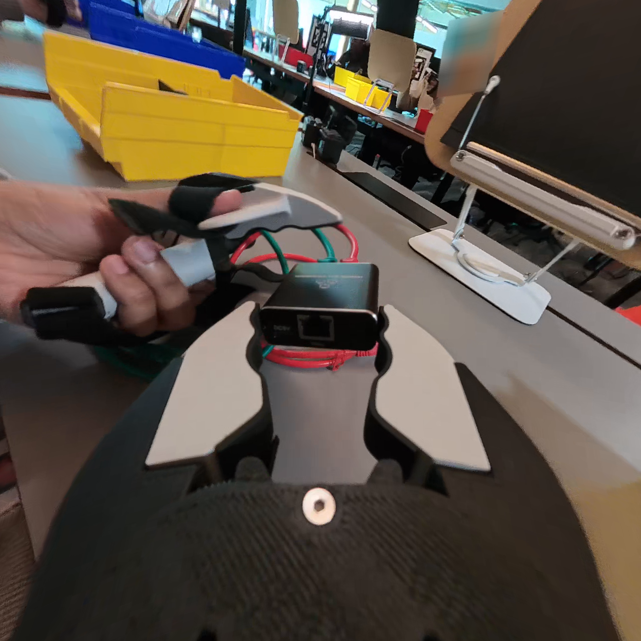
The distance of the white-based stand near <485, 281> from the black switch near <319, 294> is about 0.408 meters.
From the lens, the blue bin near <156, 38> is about 0.573 meters away.
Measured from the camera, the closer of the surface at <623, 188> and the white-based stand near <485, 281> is the surface at <623, 188>.
